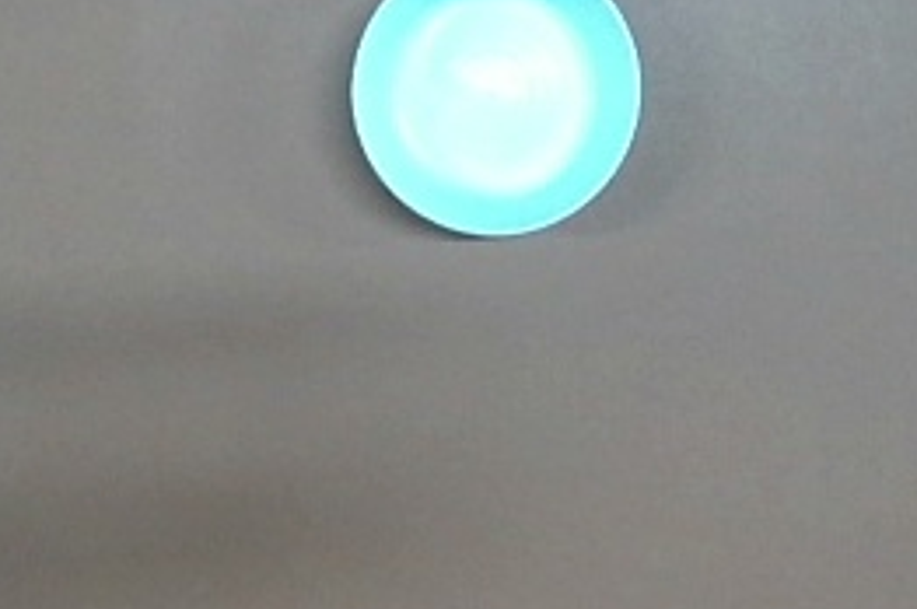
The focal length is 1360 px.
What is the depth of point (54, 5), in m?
0.603
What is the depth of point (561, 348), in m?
0.618
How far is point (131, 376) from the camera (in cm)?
62.8
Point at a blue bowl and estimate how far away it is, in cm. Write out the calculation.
Position in the image: (498, 89)
Endpoints: (348, 92), (642, 92)
Span in pixels = 642 - 348 = 294 px
Real span ≈ 12.5 cm
Depth = focal length * real span / span in pixels = 1360 * 12.5 / 294 = 57.8 cm
